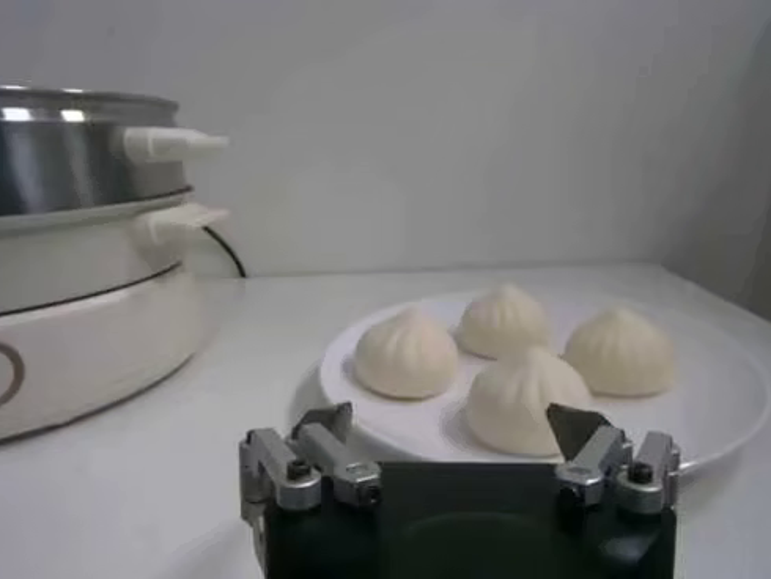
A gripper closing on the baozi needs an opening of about 0.07 m.
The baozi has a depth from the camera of 0.36 m.
